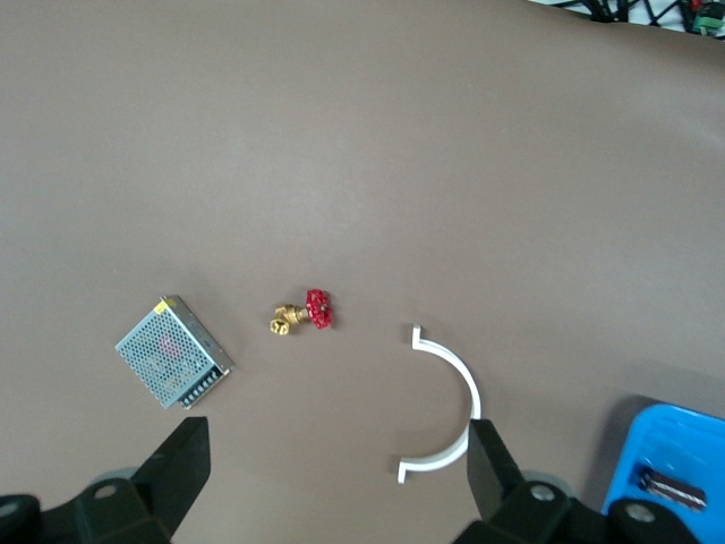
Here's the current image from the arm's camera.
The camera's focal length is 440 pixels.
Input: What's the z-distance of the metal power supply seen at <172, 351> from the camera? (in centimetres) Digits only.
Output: 58.0
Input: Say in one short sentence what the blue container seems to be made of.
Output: The blue container seems to be made of plastic.
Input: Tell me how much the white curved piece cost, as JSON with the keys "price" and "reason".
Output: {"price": null, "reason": "The photo doesn't show what it cost."}
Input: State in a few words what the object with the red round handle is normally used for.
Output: Controlling fluid flow
